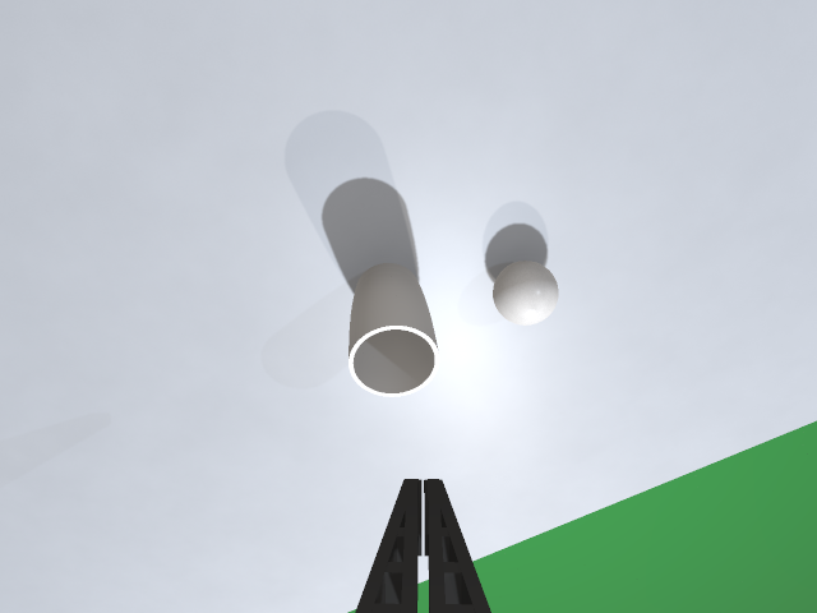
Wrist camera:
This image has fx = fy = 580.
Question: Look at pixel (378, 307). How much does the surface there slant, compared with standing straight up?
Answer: Around 1 deg.

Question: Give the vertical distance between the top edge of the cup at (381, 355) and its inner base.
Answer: Around 7.1 centimeters.

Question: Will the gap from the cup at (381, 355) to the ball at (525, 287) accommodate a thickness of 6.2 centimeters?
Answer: Nope.

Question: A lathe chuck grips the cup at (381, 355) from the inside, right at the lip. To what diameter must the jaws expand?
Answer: Around 4.4 centimeters.

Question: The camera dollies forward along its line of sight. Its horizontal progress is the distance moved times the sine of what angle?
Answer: Around 34 deg.

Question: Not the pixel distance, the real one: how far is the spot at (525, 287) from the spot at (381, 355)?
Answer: Around 9.5 centimeters.

